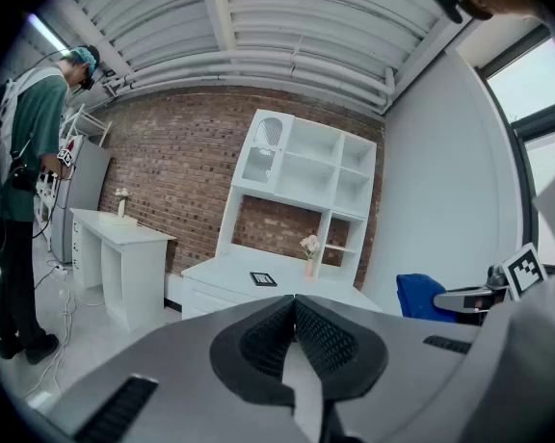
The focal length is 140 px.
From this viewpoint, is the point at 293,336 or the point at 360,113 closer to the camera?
the point at 293,336

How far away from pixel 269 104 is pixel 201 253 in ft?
5.484

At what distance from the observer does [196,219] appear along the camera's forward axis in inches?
51.48

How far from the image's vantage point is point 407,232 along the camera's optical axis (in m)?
0.867

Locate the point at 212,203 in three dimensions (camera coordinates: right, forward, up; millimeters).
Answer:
(-603, 1309, 165)

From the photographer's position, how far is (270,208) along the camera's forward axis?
4.229 ft

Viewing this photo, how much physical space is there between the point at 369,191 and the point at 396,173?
0.475 meters

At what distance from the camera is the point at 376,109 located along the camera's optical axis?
3.747 feet

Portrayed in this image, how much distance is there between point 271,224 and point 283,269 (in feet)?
1.319

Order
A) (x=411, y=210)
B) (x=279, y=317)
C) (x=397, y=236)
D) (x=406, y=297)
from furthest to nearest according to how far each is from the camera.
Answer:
(x=397, y=236)
(x=411, y=210)
(x=406, y=297)
(x=279, y=317)

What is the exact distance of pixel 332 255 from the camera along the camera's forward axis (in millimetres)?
1261

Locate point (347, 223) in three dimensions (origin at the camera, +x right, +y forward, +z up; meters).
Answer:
(0.623, 1.217, -0.021)

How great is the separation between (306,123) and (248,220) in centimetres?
94.1

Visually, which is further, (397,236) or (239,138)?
(239,138)

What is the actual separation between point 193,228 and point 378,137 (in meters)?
2.175

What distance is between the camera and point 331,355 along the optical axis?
0.191 feet

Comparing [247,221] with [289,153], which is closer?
[289,153]

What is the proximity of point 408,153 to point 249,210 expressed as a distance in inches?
60.23

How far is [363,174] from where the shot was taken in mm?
968

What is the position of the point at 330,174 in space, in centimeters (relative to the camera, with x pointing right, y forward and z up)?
(41.7, 109.7, 37.9)

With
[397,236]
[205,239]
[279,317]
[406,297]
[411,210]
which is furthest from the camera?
[205,239]

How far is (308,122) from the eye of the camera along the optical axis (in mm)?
1000

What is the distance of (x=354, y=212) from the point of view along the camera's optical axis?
0.963 m
